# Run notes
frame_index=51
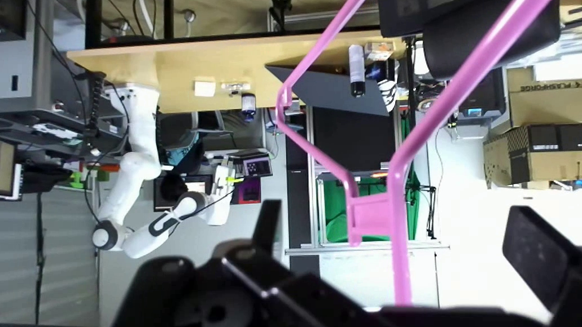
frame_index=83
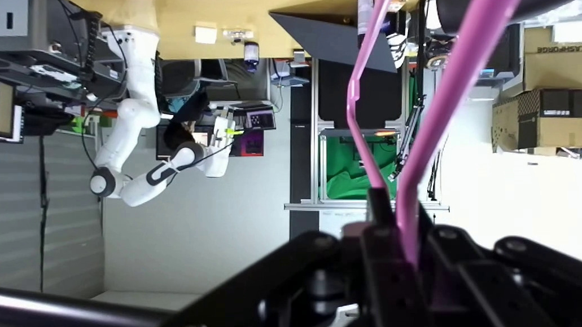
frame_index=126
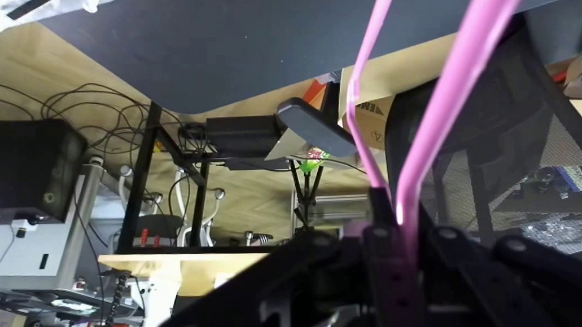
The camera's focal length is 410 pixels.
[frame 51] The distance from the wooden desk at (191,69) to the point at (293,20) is 1.34 m.
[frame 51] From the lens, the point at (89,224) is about 4.58 m away.
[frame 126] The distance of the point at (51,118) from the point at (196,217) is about 0.92 m.
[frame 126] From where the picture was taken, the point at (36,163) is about 2.16 m away.
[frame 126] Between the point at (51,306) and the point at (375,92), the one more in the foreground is the point at (375,92).
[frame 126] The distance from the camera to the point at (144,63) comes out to 0.64 m.
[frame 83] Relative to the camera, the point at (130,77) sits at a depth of 1.81 m.
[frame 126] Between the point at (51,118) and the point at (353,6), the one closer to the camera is the point at (353,6).
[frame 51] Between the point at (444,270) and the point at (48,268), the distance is 3.71 m.
